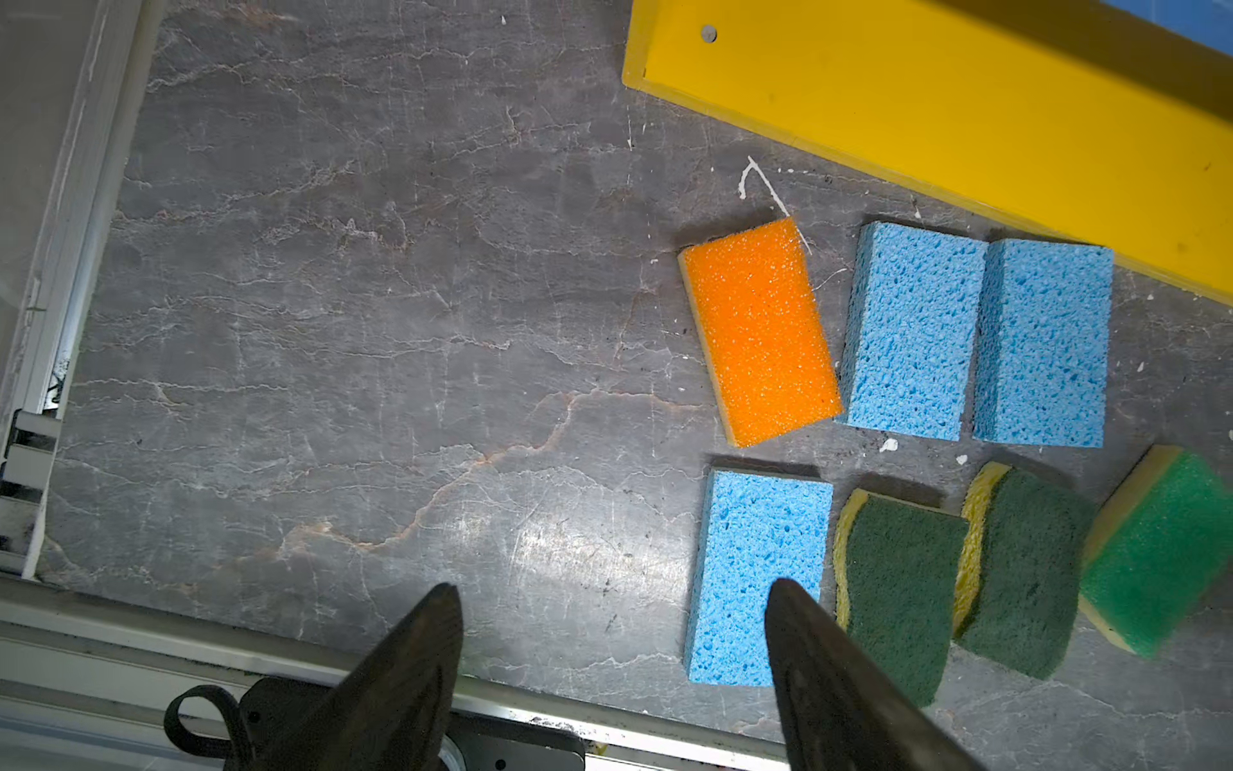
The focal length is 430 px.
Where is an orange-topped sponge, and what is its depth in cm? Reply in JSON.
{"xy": [747, 279], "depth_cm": 25.2}
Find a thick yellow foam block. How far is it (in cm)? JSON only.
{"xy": [1081, 142], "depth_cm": 27.8}
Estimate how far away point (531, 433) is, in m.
0.26
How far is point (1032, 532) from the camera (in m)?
0.27
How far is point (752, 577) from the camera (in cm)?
26.1
